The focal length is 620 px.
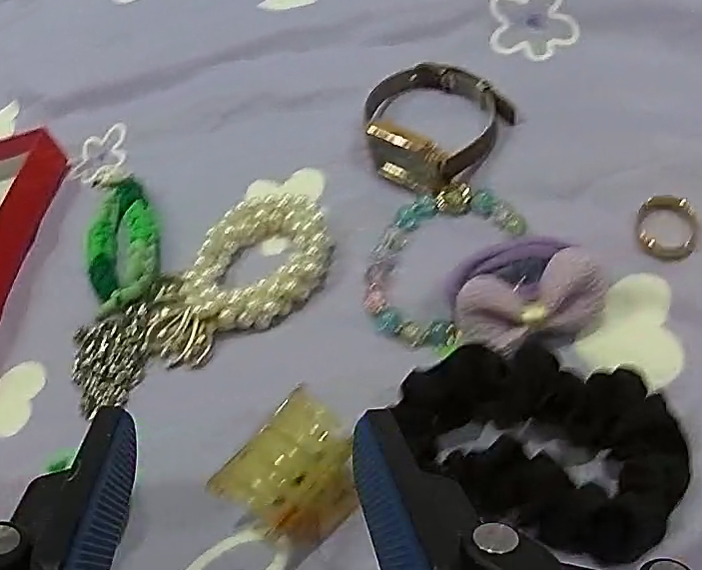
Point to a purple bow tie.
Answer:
[524, 306]

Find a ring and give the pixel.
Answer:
[667, 226]

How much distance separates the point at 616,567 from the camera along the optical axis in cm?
14.0

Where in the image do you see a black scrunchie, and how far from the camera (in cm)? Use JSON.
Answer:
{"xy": [554, 466], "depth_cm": 14.8}

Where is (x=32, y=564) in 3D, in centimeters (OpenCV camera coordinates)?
(-4.2, 3.9, 7.0)

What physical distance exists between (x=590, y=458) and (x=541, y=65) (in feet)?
0.564

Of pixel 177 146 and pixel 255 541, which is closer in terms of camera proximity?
pixel 255 541

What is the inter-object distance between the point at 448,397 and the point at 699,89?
0.172 m

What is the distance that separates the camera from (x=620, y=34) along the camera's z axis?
0.245m

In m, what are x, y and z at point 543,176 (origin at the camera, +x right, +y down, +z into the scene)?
(0.074, -0.040, 0.224)

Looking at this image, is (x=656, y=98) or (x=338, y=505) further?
(x=656, y=98)

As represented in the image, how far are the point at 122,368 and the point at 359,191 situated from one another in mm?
120

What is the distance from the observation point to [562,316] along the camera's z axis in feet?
0.597

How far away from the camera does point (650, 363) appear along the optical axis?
17.6 cm

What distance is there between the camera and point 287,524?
16.3cm

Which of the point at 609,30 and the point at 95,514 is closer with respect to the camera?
the point at 95,514

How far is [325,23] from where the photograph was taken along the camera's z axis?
30.8 centimetres

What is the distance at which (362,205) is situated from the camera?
24.3cm

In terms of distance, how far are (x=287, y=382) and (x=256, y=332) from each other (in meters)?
0.026

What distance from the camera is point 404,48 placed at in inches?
11.02

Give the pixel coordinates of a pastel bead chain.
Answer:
[399, 267]
